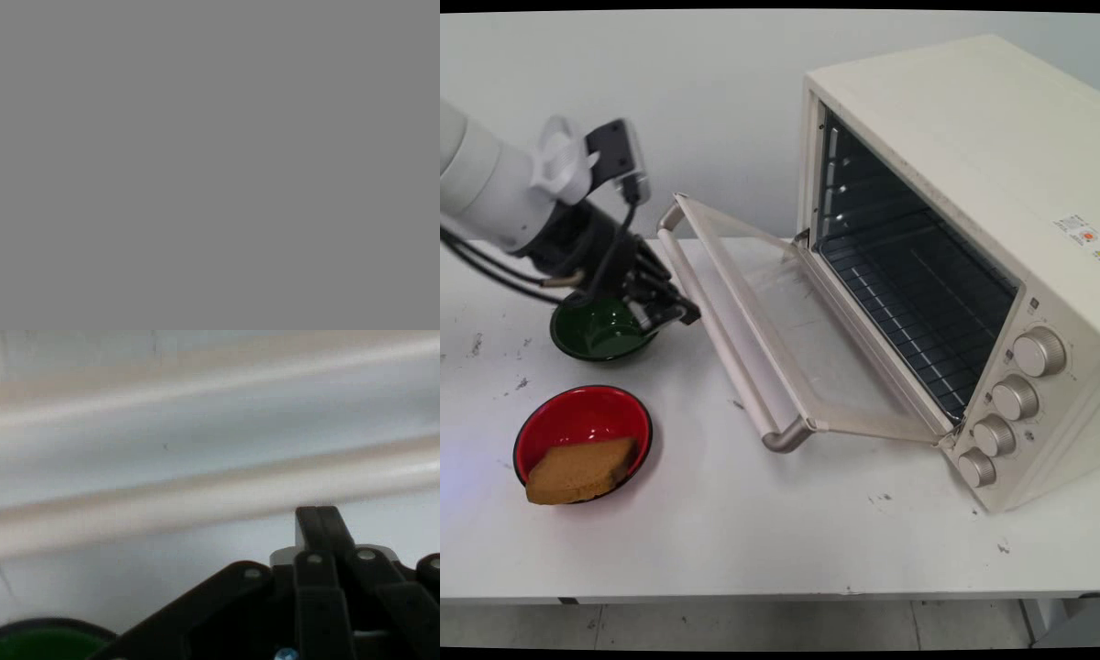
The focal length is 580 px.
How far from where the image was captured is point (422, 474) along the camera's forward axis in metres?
0.20

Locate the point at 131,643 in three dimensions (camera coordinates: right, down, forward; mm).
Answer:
(-18, 30, 118)

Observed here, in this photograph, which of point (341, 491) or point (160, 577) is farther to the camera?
point (160, 577)

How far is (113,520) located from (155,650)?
0.311 feet

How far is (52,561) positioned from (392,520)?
221mm

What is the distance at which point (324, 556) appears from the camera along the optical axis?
0.488ft

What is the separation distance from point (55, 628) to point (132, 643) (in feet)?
0.69

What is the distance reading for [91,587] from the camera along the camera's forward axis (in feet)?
1.24

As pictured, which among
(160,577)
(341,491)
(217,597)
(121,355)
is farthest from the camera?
(121,355)

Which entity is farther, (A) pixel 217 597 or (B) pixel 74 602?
(B) pixel 74 602

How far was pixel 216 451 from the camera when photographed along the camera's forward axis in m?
0.39

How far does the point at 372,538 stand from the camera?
36.3 cm

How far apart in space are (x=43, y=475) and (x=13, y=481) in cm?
2.1

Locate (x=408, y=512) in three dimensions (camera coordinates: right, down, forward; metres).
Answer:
(0.118, 0.011, 0.364)

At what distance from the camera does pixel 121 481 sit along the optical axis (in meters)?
0.40

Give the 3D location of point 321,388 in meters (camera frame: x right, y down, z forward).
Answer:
(0.070, -0.073, 0.395)

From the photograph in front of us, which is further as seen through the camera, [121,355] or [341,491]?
[121,355]

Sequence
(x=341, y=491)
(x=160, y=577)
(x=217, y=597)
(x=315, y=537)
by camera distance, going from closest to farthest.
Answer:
1. (x=217, y=597)
2. (x=315, y=537)
3. (x=341, y=491)
4. (x=160, y=577)

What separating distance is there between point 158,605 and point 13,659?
90 mm

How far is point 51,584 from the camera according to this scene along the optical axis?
0.38 m

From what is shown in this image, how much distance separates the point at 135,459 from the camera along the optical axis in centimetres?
39.8

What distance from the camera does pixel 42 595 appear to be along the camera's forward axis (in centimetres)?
38.1

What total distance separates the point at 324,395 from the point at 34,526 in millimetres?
246
